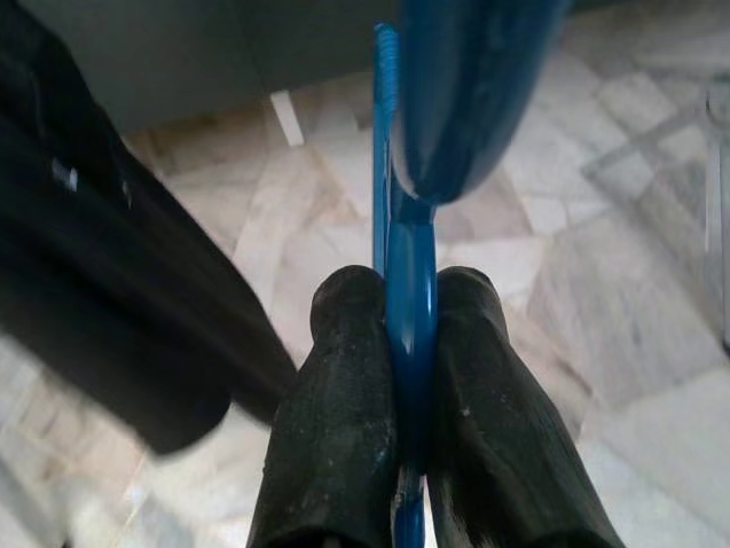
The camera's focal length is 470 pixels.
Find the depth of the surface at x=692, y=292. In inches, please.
31.0 inches
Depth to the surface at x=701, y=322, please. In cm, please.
75.7 centimeters
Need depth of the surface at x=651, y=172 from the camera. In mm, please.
925 millimeters
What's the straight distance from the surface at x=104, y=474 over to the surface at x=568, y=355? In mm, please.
814 millimeters
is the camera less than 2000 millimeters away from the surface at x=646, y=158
yes
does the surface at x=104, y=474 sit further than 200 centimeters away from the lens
no
